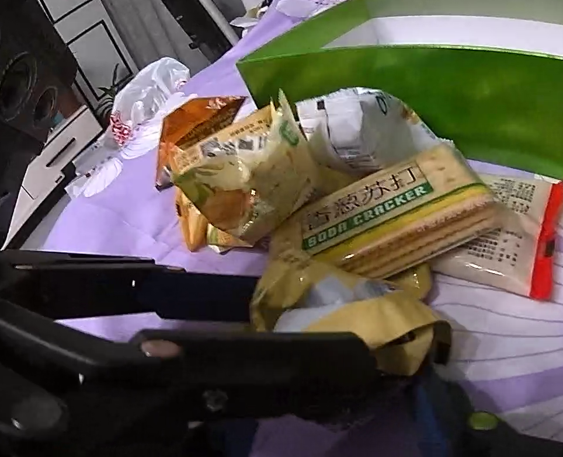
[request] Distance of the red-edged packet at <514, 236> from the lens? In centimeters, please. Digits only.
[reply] 12.5
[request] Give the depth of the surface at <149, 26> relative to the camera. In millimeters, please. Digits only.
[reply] 1800
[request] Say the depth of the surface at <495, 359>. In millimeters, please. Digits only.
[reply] 104
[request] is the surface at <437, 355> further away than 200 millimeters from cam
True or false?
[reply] false
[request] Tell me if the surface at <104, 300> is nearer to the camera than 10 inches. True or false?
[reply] true
